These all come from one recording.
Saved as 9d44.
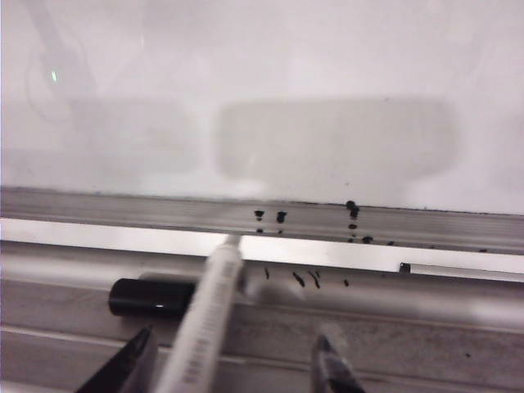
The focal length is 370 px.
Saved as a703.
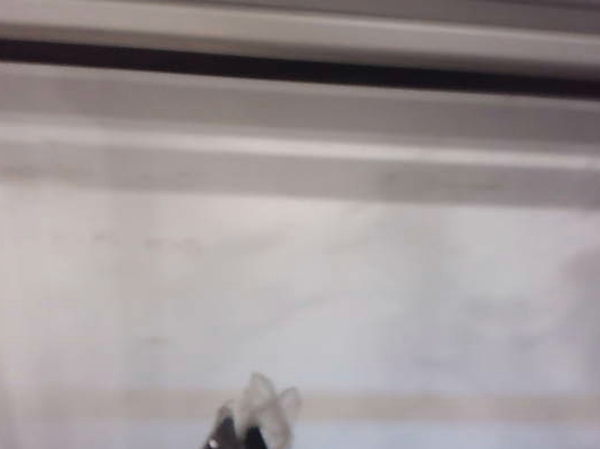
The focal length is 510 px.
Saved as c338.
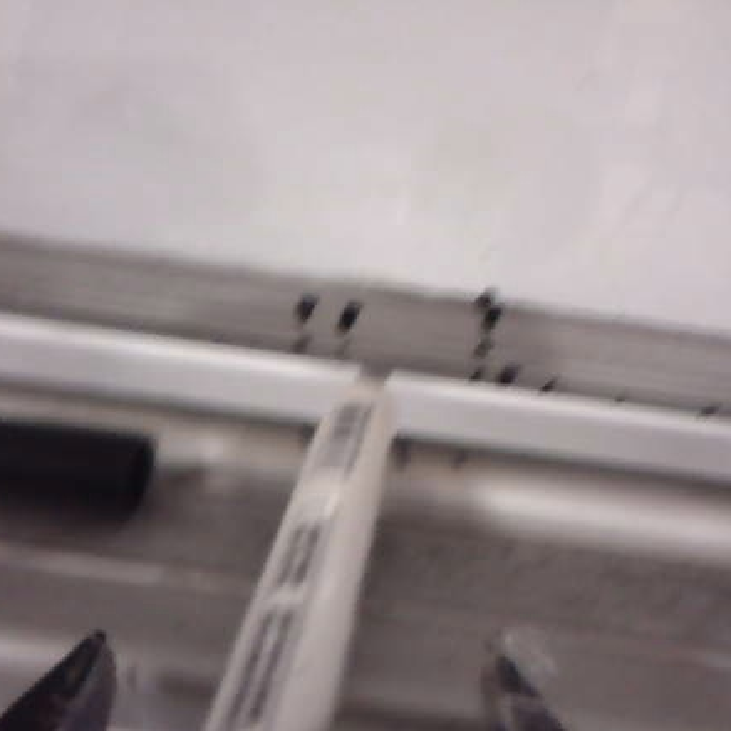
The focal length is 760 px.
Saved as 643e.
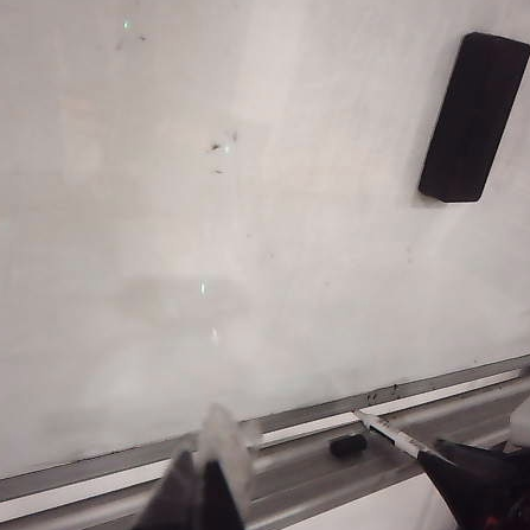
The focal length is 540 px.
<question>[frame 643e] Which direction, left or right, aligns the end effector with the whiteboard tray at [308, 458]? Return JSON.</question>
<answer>{"result": "right"}</answer>
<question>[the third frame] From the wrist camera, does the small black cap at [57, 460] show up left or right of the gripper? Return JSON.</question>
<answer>{"result": "left"}</answer>
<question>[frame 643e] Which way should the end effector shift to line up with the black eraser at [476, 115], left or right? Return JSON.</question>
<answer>{"result": "right"}</answer>
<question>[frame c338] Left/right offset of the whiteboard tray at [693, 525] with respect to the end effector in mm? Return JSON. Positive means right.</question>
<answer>{"right_mm": 75}</answer>
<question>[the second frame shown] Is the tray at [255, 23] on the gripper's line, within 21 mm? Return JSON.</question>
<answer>{"result": false}</answer>
